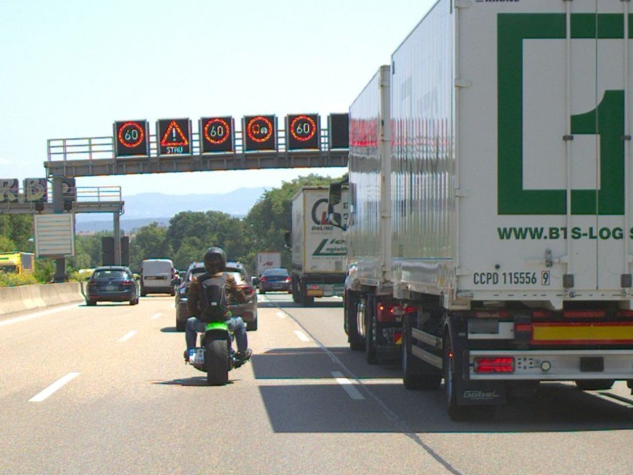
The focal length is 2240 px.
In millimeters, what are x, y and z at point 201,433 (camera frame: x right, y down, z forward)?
(-1001, 1701, 19566)

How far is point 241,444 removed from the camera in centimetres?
1843

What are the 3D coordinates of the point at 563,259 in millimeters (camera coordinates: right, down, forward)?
(2131, 190, 19412)

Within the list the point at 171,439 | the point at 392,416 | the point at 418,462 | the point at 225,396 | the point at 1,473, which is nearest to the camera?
the point at 1,473

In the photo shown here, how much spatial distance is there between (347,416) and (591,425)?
2467 millimetres

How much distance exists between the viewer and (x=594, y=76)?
19473 millimetres

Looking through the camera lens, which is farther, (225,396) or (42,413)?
(225,396)

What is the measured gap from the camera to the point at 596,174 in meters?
19.5

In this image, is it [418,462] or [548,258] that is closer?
[418,462]

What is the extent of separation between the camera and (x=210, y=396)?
81.5 feet

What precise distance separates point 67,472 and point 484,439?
4.46 meters

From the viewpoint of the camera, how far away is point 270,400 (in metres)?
24.2

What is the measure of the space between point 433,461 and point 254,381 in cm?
1057

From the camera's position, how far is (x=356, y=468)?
53.9 ft

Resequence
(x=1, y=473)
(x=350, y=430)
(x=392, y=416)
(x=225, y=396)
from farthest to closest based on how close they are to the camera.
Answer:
(x=225, y=396) → (x=392, y=416) → (x=350, y=430) → (x=1, y=473)

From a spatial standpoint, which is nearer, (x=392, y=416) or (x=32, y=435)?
(x=32, y=435)

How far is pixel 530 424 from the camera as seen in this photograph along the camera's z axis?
20.5 metres

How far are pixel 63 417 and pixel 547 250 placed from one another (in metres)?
4.97

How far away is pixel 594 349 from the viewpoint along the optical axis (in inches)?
778

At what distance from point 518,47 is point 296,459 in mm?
4465

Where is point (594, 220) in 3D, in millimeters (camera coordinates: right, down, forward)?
(2397, -141, 19442)

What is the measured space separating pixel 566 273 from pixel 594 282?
25 cm

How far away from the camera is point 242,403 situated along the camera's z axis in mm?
23446
